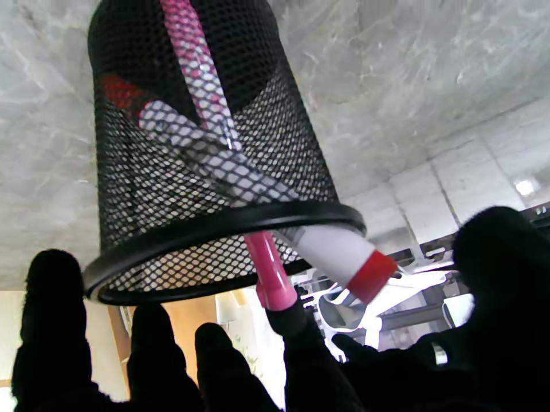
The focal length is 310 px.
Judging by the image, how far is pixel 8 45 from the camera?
0.359 feet

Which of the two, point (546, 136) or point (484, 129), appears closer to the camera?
point (484, 129)

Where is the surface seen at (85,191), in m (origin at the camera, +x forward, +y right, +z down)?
(0.211, -0.134, -0.010)

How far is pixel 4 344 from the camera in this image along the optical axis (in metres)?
0.328

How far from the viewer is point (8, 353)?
1.069ft

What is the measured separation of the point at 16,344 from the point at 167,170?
0.405 metres

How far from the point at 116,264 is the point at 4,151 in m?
0.132

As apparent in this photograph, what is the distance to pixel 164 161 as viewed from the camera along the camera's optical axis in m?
0.088

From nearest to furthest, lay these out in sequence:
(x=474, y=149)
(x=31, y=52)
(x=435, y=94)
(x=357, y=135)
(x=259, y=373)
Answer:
(x=31, y=52) → (x=435, y=94) → (x=357, y=135) → (x=474, y=149) → (x=259, y=373)

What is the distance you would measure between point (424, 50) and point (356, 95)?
0.133ft

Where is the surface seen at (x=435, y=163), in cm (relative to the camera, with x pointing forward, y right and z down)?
(33.0, 16.3, -4.3)

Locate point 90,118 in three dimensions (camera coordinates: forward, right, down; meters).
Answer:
(0.153, -0.094, -0.044)

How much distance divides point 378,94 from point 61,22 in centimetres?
16.9

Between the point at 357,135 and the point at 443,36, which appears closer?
the point at 443,36

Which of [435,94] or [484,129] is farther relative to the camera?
[484,129]

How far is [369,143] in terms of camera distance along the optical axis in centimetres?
25.5

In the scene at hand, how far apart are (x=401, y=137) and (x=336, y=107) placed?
0.086 m

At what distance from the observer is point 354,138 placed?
0.241 metres

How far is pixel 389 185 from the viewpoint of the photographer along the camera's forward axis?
0.355m

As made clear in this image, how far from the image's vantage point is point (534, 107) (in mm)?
270

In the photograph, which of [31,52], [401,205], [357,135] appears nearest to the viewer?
[31,52]

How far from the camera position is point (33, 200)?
205 millimetres
